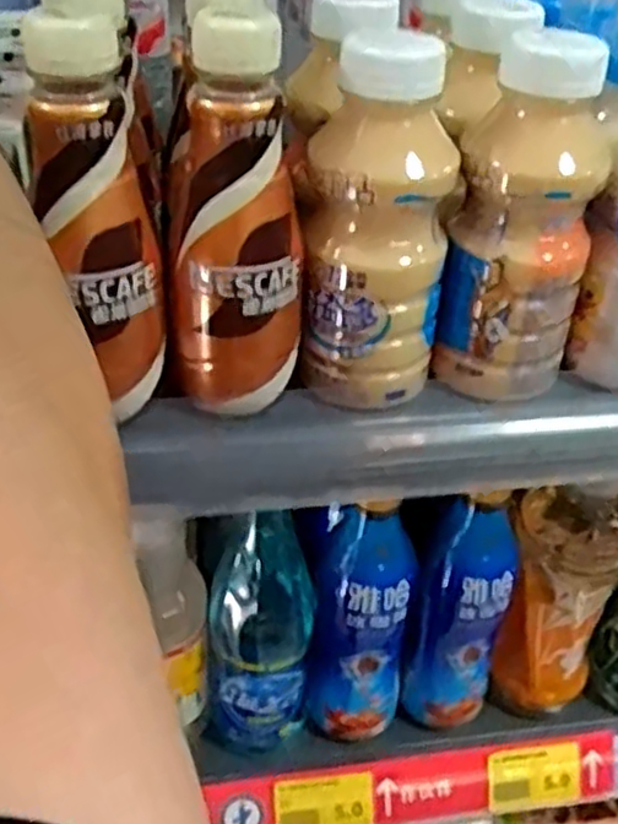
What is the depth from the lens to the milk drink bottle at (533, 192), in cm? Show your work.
Edge pixels: (555, 27), (498, 401)
Physical size across the line of sight ≈ 15.9 cm
Size in pixels = sqrt((555 - 498)^2 + (401 - 27)^2) = 378 px
Focal length ≈ 850 px
Distance = focal length * physical size / size in pixels = 850 * 15.9 / 378 = 35.8 cm
